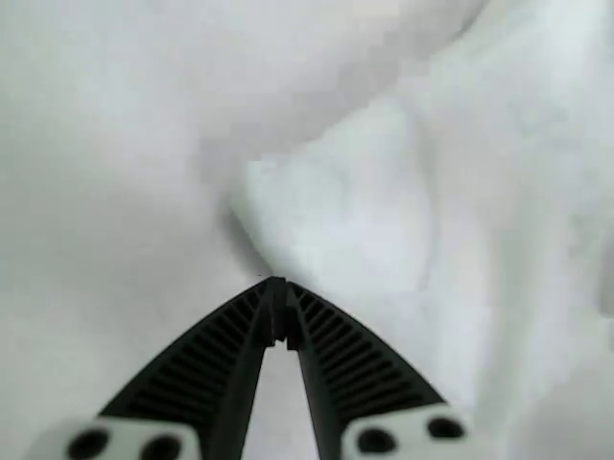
Report the depth value at the white shirt at pixel (412, 220).
Answer:
Looks like 14.9 centimetres.
Tell me the distance from the viewpoint to point (171, 127).
Answer:
Approximately 13.9 centimetres.
Which of point (264, 366) or point (287, 173) is the shorter distance from the camera?
Answer:
Point (287, 173), it seems.
Give me the range from the camera to point (217, 99).
Answer:
I'd say 13.7 centimetres.
Guess how far point (460, 267) is from the lens.
Answer:
15.5 centimetres from the camera.
Point (229, 168) — depth?
Answer:
Around 14.3 centimetres.
Need depth of point (403, 343) from the camera.
Answer:
Around 16.3 centimetres.
